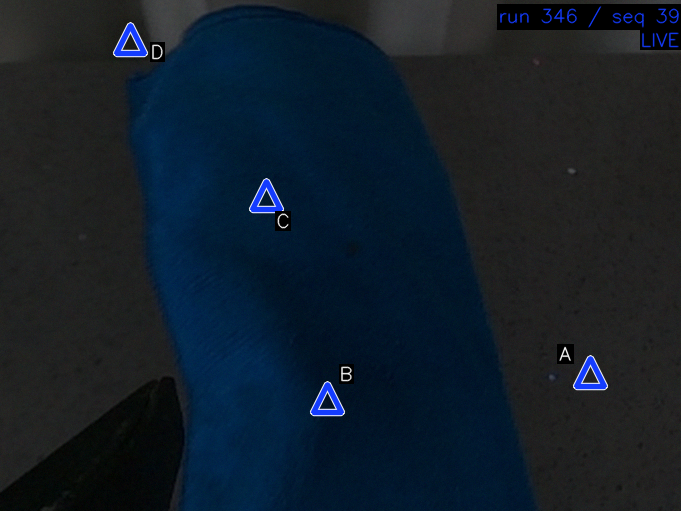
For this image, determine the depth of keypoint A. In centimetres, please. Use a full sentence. From the lens, keypoint A is about 42.1cm away.
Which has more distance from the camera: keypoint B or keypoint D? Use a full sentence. Depth comparison of keypoint D and keypoint B: the farther is keypoint D.
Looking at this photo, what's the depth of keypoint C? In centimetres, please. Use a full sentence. The distance between the camera and keypoint C comes out to 29.0cm.
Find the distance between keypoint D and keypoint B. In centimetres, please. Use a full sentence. Keypoint D and keypoint B sit about 38.5cm from each other.
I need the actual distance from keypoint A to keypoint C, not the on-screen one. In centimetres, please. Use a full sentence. Going straight from keypoint A to keypoint C covers 22.3cm.
